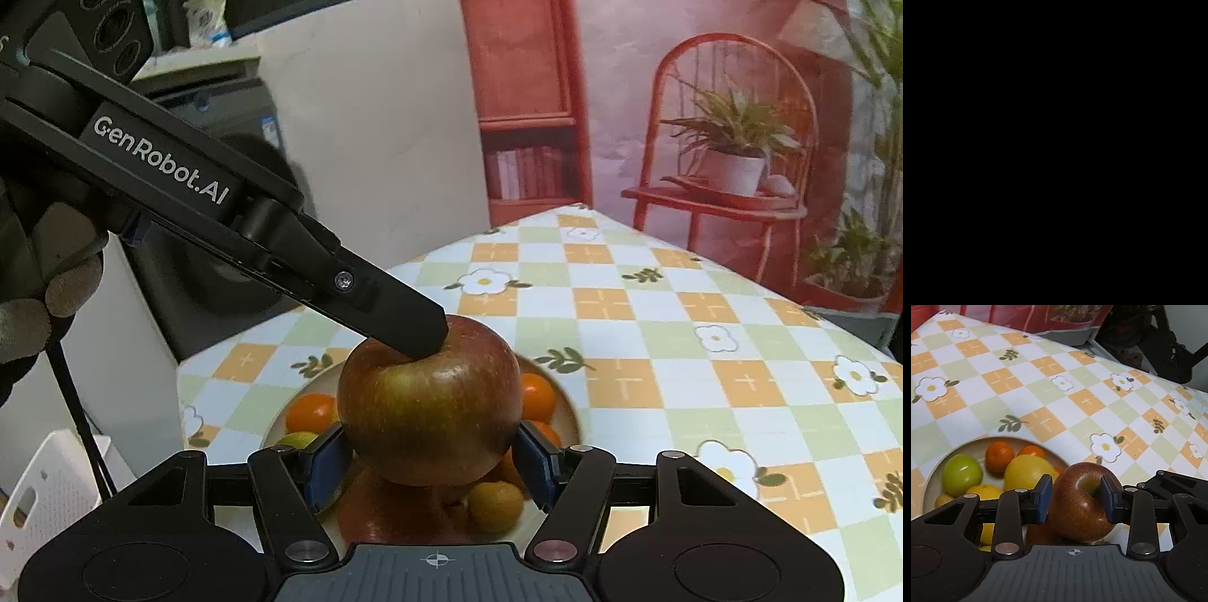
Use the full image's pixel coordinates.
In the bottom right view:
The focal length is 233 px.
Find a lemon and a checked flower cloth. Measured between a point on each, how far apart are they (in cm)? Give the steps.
Lemon: at (1030, 473), depth ~ 21.9 cm
Checked flower cloth: at (1079, 401), depth ~ 42.1 cm
Offset across the image ~ 10.3 cm
Depth offset = 42.1 - 21.9 = 20.2 cm
Straight-line distance = sqrt(offset across the image**2 + depth offset**2) = sqrt(10.3**2 + 20.2**2) = 22.7 cm
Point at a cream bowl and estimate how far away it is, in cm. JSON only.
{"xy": [930, 485], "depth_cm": 21.2}
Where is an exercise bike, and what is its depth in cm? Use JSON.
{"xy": [1172, 339], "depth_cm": 110.9}
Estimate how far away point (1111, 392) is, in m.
0.478
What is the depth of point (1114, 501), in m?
0.114
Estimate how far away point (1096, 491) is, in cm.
16.3
